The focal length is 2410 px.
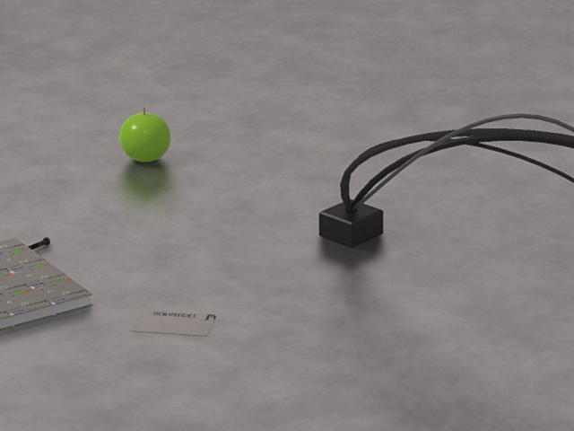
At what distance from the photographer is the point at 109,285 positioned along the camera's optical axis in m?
2.756

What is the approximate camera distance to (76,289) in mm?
2712

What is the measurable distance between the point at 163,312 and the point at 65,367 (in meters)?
0.164

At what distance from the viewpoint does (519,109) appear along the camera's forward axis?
3.264 metres

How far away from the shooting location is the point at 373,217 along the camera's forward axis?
2857 mm

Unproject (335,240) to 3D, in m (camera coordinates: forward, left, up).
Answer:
(2.858, -0.058, -0.029)

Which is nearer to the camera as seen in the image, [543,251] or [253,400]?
[253,400]

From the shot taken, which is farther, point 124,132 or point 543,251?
point 124,132

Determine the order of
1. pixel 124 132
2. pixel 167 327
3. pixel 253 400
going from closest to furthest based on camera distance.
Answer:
pixel 253 400 → pixel 167 327 → pixel 124 132

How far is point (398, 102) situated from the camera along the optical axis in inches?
129.68

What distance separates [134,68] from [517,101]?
0.552m

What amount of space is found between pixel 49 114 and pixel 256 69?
1.071 ft

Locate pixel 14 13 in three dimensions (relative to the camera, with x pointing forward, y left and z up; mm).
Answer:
(3666, 413, 306)

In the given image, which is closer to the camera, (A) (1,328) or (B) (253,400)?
(B) (253,400)

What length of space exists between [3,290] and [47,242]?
15.9 cm

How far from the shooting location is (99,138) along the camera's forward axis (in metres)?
3.181

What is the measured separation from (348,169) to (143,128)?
15.40 inches

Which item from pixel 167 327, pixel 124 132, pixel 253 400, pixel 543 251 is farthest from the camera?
pixel 124 132

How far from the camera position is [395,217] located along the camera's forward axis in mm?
2927

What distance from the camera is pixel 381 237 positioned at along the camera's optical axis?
287.3cm

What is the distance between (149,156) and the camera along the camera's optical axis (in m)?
3.080

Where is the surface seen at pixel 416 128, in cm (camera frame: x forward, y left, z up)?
(320.2, -17.2, 11.5)

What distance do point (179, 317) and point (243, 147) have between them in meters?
0.517
